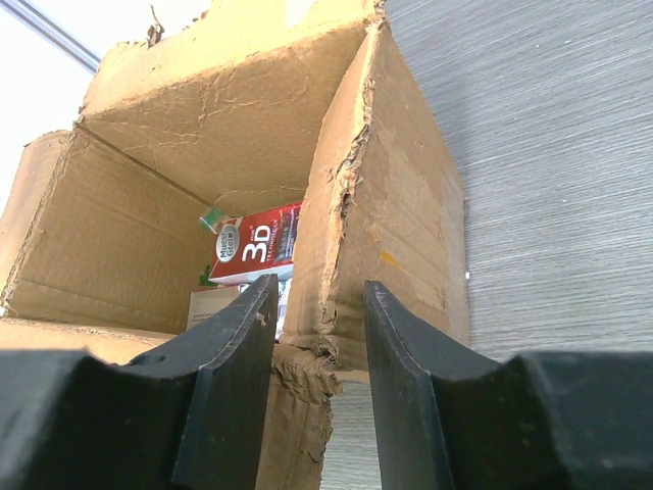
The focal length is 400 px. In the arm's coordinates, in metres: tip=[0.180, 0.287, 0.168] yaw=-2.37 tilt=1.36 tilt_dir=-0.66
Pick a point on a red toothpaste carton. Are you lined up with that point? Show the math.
Red toothpaste carton: at (255, 245)
Spot straight below the gripper: (320, 292)
Gap right in the image ≈ -0.132 m
Gap up in the image ≈ 0.094 m
Image right, in the arm's axes = (cos(yaw), sin(yaw)) = (cos(-2.37), sin(-2.37)) = (-0.717, -0.697)
Image up, in the arm's axes = (-sin(yaw), cos(yaw)) = (0.697, -0.717)
Move = gap right · image right + gap up · image up = -0.132 · (-0.717, -0.697) + 0.094 · (0.697, -0.717) = (0.160, 0.025) m
New position = tip + move = (0.180, 0.287) + (0.160, 0.025) = (0.340, 0.312) m
Length of the move = √(0.160² + 0.025²) = 0.162 m
Lined up (within 0.02 m)? 0.162 ≥ 0.02, so no
